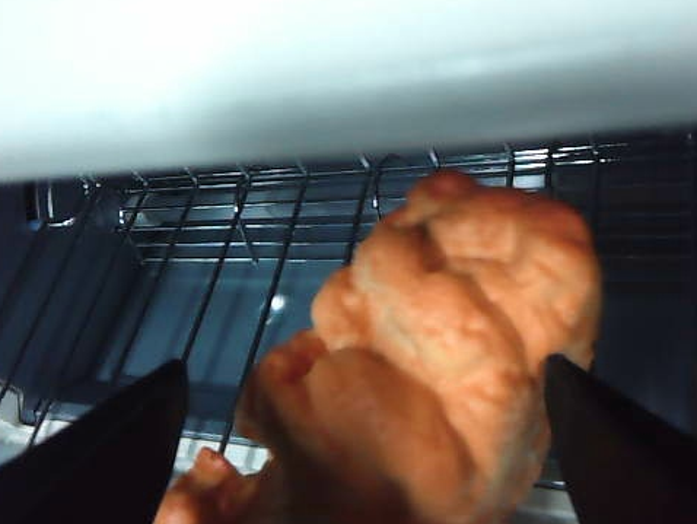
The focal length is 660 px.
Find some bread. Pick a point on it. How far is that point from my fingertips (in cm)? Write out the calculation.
Where the fingertips would meet: pixel (369, 379), depth ≈ 12.3 cm
Bread: pixel (455, 340), depth ≈ 11.0 cm
Forward = object depth - fingertip depth = 11.0 - 12.3 = -1.3 cm
Right of the fingertips ≈ 1.4 cm
Down from the fingertips ≈ -1.0 cm
Total distance = √(forward² + right² + down²) = √((-1.3)² + 1.4² + (-1.0)²) = 2.2 cm
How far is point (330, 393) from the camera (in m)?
0.113
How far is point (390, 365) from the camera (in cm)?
11.4
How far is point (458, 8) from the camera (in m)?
0.072
